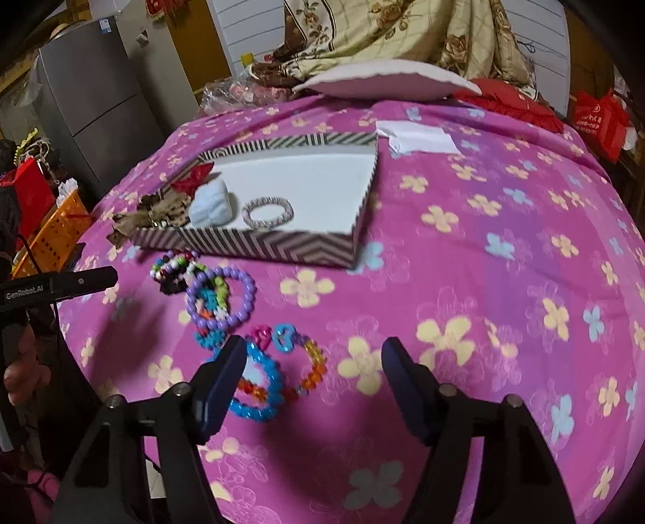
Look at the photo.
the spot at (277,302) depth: 8.1 inches
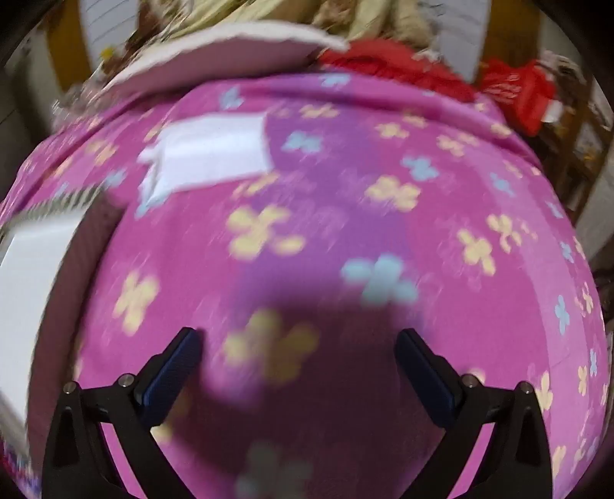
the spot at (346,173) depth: 6.8 inches
